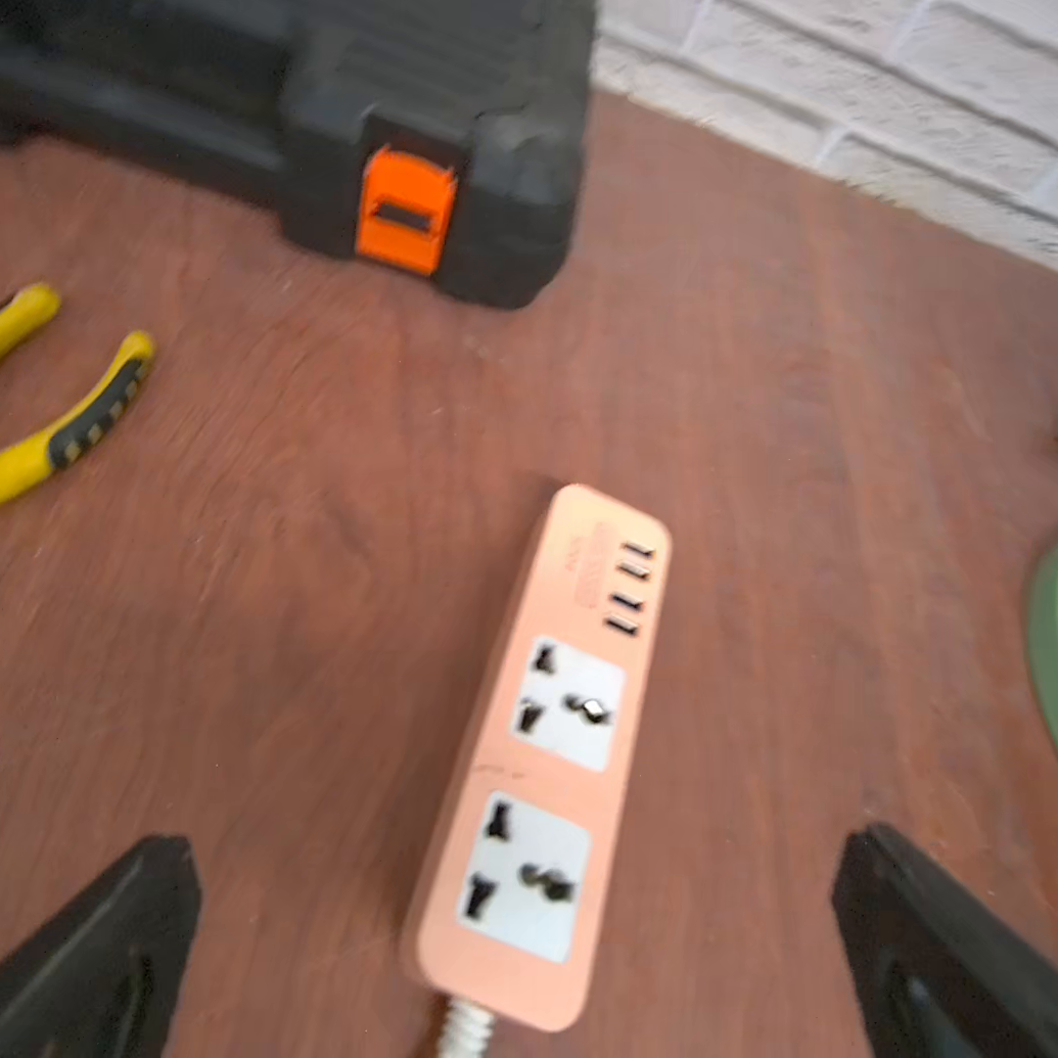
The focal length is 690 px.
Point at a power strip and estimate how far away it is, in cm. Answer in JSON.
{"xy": [499, 940], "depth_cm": 18.8}
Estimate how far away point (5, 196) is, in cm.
29.1
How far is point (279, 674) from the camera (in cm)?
23.1
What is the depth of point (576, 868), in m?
0.202
